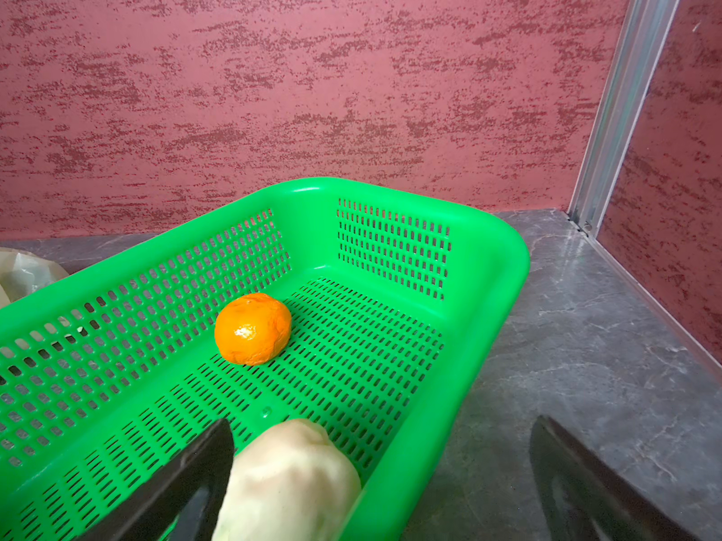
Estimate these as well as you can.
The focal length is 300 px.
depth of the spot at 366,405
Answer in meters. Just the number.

0.223

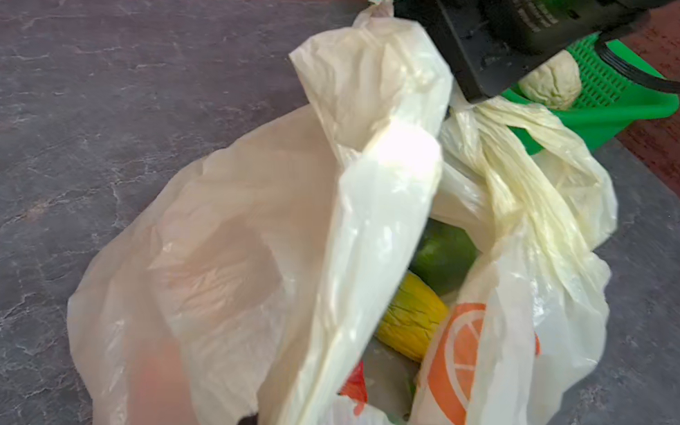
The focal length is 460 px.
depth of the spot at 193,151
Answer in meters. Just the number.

0.432

